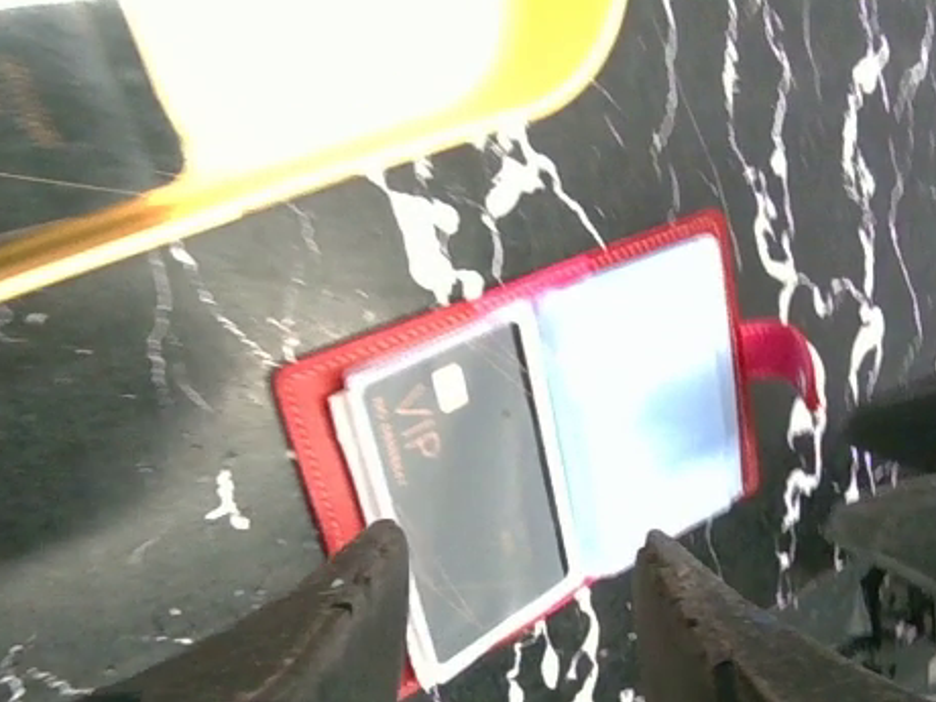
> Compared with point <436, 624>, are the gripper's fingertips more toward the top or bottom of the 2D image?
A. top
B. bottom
A.
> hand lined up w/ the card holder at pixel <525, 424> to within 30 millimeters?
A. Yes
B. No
B.
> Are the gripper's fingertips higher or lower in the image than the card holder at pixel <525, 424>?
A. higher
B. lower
B.
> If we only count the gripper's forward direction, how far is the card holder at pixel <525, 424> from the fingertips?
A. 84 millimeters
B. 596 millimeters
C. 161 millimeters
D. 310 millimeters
A.
